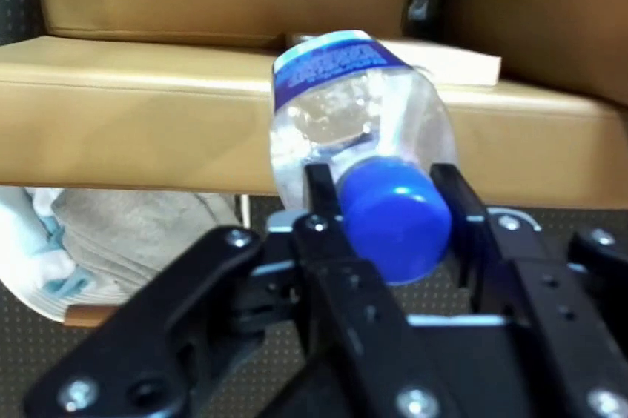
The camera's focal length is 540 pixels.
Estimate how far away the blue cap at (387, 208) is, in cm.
15.4
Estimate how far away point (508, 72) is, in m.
0.543
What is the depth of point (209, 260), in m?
0.113
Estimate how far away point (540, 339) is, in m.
0.085
